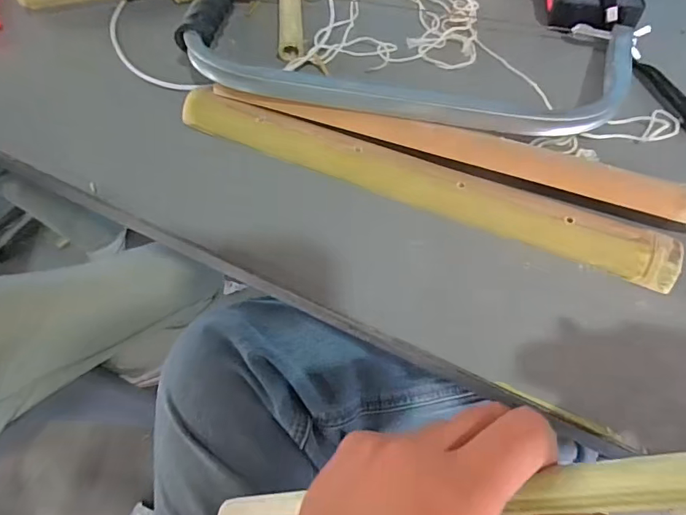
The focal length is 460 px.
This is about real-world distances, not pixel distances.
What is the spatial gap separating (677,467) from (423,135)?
8.76 inches

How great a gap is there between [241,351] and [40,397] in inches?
16.82

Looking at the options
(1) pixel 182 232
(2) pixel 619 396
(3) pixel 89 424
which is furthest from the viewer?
(3) pixel 89 424

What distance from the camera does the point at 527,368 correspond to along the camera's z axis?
0.248m

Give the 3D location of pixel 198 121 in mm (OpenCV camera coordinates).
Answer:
(-105, -100, 343)

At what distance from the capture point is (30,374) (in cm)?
61.1

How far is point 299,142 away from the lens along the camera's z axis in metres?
0.320

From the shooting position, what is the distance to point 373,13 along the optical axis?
410mm

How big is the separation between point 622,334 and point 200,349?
30.6cm

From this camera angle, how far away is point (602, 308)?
0.254 meters

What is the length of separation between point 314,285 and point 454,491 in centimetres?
14.1

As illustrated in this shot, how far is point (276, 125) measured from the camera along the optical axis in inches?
12.86

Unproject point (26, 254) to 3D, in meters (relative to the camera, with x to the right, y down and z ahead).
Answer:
(-0.771, -0.010, 1.204)

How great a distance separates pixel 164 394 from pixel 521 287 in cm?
29.4

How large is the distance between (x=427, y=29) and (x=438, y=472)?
1.182 ft

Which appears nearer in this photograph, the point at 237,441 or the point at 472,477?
the point at 472,477

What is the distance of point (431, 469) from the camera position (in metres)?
0.173

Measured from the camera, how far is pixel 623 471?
16.8cm

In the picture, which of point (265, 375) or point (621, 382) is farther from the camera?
point (265, 375)

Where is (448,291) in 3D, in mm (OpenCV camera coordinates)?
(62, 20, 269)

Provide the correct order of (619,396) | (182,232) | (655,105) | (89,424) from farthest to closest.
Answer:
(89,424), (655,105), (182,232), (619,396)

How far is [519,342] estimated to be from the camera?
0.253 metres

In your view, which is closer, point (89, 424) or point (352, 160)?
point (352, 160)
